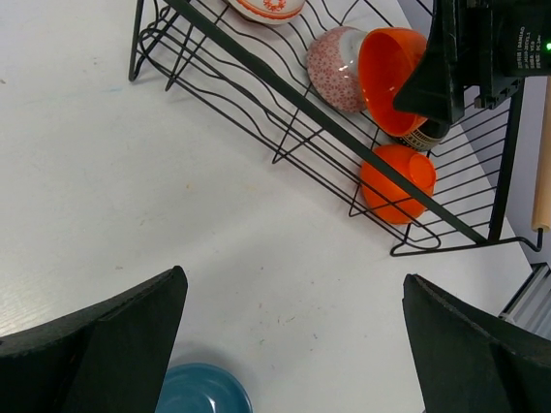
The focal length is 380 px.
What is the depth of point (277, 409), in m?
0.407
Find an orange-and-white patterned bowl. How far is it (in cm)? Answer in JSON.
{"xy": [267, 14], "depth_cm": 45.4}
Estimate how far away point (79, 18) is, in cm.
37.9
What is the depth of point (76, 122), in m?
0.359
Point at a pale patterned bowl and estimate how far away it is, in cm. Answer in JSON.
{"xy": [334, 52], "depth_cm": 46.9}
